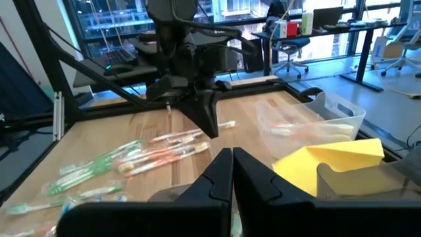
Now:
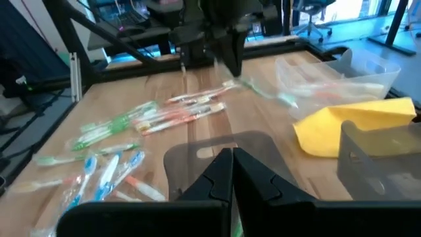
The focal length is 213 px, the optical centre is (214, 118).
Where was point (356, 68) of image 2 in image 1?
[329, 109]
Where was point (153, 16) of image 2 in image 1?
[141, 55]
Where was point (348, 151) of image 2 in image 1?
[324, 193]
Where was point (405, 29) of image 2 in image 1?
[371, 69]
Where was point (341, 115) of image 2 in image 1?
[318, 154]
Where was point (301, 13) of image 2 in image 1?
[280, 52]
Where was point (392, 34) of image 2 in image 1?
[360, 73]
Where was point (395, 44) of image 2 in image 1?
[364, 81]
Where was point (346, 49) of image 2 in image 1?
[320, 91]
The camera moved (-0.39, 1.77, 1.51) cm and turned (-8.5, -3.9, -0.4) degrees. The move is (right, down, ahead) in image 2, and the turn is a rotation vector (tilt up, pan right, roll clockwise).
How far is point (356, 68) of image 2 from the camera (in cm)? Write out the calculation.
Match in image 1: (329, 109)
Lens distortion: small
Without the rotation = (329, 109) rotated by (8.5, 3.9, 0.4) degrees = (351, 77)
Parallax in y = 77 − 68 = 9 px, too small to triangulate
Depth ≈ 47.8 cm
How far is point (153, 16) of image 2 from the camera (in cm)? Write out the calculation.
Match in image 1: (141, 55)
Lens distortion: small
Without the rotation = (141, 55) rotated by (8.5, 3.9, 0.4) degrees = (154, 20)
Parallax in y = 20 − 16 = 4 px, too small to triangulate
Depth ≈ 107.1 cm
